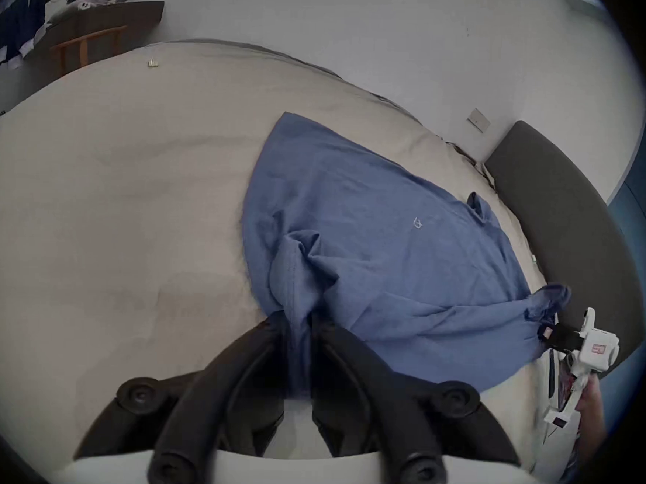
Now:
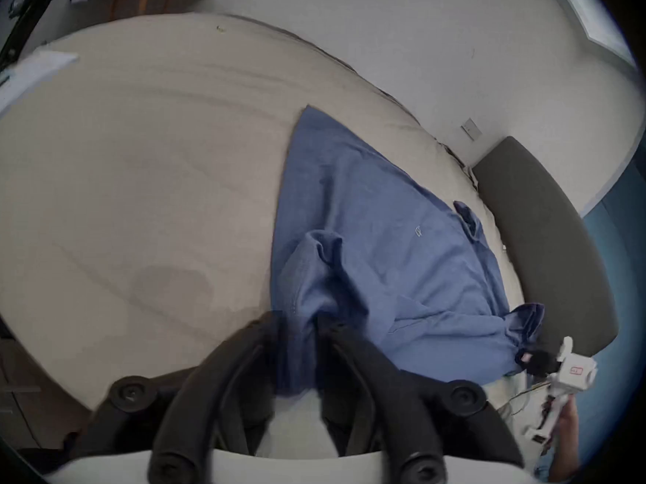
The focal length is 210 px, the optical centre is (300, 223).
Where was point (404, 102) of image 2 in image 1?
[401, 102]
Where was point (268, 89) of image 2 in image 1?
[181, 174]
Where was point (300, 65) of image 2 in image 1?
[262, 88]
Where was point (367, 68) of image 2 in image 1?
[352, 71]
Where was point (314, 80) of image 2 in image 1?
[282, 110]
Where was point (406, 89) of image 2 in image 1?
[400, 87]
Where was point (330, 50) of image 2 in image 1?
[305, 57]
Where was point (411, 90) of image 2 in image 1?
[407, 88]
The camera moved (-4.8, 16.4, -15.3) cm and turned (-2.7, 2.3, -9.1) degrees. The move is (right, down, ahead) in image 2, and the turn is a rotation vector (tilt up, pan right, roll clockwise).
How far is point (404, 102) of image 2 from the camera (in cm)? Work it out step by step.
Same point in image 1: (401, 102)
Lens distortion: too large to triangulate
Depth ≈ 110.3 cm
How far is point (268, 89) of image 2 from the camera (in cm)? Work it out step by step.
Same point in image 1: (181, 174)
Lens distortion: too large to triangulate
Depth ≈ 31.1 cm
